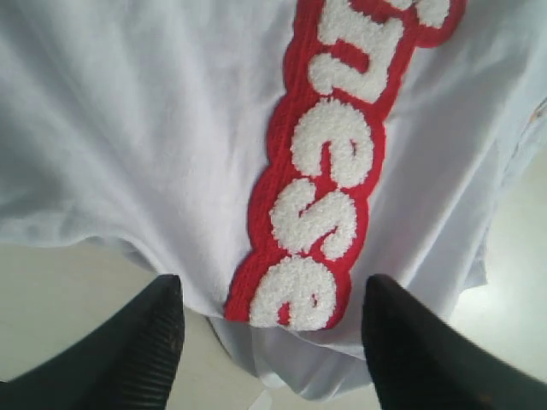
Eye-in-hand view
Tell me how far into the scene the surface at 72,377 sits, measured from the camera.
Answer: It's about 6.9 centimetres away.
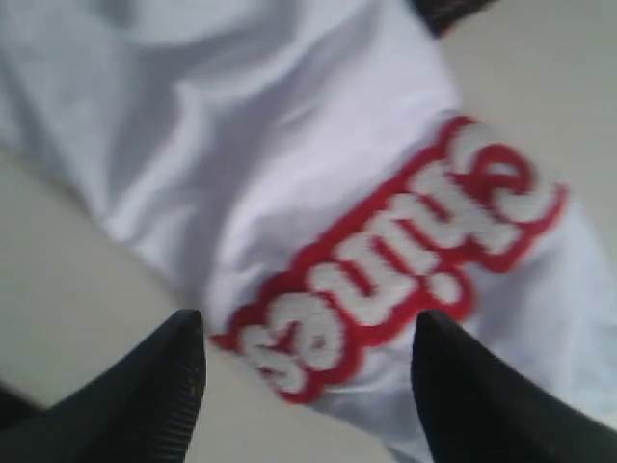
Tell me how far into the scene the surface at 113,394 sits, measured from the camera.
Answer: It's about 7.8 centimetres away.
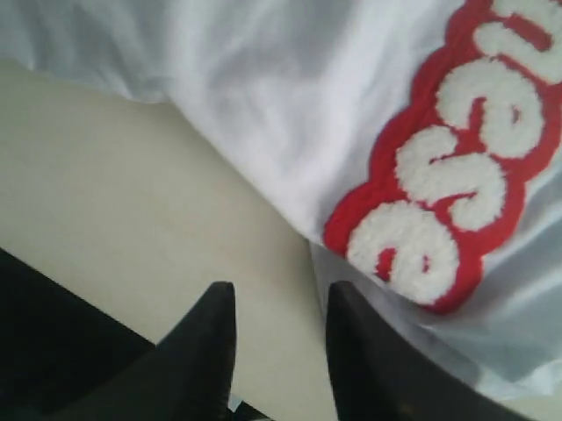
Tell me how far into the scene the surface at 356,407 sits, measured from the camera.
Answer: It's about 8.7 centimetres away.
